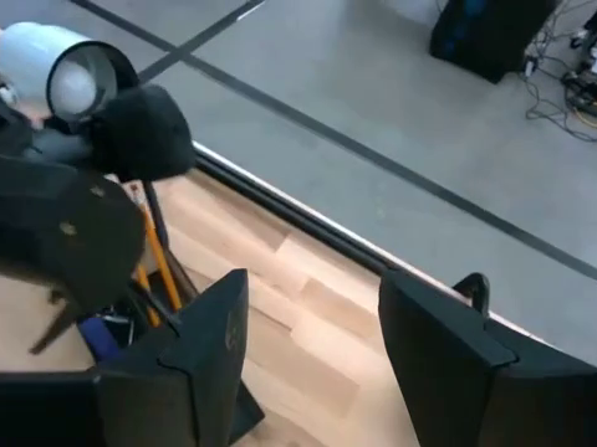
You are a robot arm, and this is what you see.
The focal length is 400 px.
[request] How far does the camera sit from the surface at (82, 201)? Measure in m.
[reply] 0.19 metres
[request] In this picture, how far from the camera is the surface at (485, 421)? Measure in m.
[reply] 0.06 metres
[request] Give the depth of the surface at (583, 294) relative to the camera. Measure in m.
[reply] 1.65 metres
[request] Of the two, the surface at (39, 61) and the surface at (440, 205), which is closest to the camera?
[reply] The surface at (39, 61)
